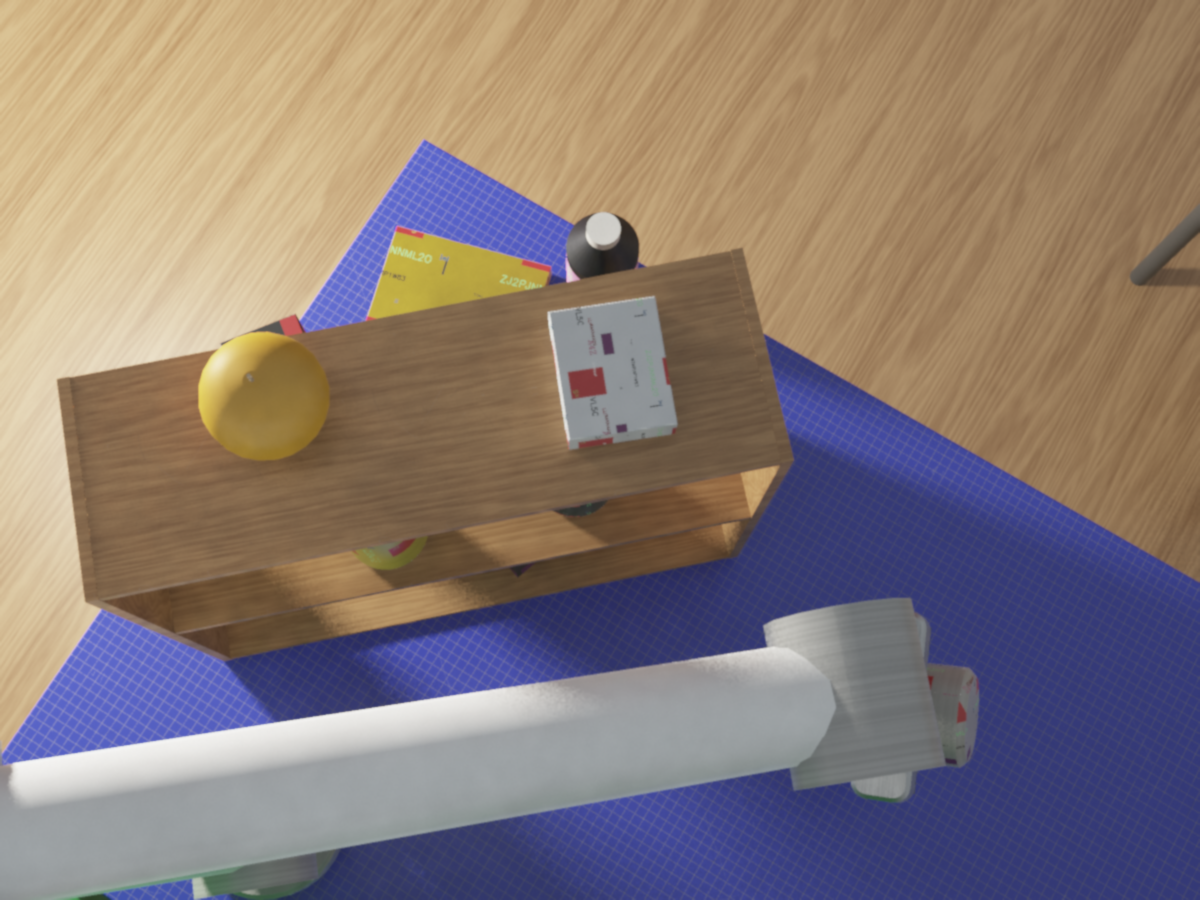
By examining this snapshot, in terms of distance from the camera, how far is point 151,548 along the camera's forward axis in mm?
1008

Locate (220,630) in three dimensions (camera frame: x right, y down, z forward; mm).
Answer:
(-339, 161, 1353)

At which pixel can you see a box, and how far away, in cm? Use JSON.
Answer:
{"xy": [612, 373], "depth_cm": 101.1}

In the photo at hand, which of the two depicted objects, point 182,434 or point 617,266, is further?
point 617,266

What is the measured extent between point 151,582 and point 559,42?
1.545m

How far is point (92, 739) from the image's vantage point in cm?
136.3

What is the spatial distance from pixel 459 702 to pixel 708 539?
52.4 cm

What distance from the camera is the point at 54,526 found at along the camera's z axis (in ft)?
7.100

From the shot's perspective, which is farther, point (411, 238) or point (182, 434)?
point (411, 238)

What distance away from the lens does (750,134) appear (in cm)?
231.7

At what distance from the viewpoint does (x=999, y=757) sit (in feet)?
4.486

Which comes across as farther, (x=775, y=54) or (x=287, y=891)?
(x=775, y=54)

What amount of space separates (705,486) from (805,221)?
1.152 meters

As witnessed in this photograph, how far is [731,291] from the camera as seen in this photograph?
3.458 ft

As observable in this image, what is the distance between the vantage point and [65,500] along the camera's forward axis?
2173 millimetres

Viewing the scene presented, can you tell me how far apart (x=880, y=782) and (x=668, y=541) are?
14.28 inches

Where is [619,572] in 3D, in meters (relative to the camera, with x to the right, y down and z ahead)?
(0.018, 0.113, 1.395)

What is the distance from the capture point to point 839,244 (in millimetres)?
2276
